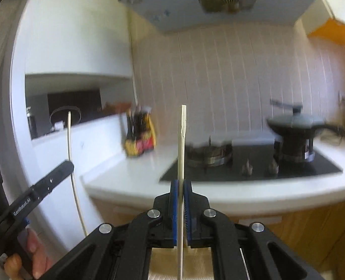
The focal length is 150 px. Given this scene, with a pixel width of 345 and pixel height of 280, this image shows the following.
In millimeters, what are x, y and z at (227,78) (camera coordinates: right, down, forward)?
(322, -375, 831)

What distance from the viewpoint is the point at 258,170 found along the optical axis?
0.493 meters

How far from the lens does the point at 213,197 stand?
0.403 meters

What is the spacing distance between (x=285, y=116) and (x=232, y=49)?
1.700 ft

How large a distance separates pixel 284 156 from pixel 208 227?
65.0cm

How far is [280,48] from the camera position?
65.1 cm

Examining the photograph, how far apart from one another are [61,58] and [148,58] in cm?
61.0

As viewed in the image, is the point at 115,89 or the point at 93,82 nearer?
the point at 93,82

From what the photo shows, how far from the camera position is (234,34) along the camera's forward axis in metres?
0.731

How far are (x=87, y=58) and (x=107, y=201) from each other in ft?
2.264

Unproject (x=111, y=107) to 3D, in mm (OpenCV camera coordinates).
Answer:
(-383, -202, 899)

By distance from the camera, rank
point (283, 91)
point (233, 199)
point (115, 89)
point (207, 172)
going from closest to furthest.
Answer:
point (233, 199)
point (207, 172)
point (283, 91)
point (115, 89)

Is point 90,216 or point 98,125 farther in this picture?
point 98,125

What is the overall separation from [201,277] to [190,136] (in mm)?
836

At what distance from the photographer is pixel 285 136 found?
524 millimetres

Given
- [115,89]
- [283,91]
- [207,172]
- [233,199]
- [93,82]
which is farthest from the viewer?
[115,89]

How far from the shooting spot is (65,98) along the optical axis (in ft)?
2.715

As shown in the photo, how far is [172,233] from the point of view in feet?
0.222

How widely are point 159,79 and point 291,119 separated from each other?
81.4 cm

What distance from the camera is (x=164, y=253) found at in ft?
0.734

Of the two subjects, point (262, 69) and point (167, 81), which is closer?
point (262, 69)

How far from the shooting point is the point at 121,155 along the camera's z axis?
86.6cm

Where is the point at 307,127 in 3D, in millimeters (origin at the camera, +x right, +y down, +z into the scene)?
(487, -52, 397)
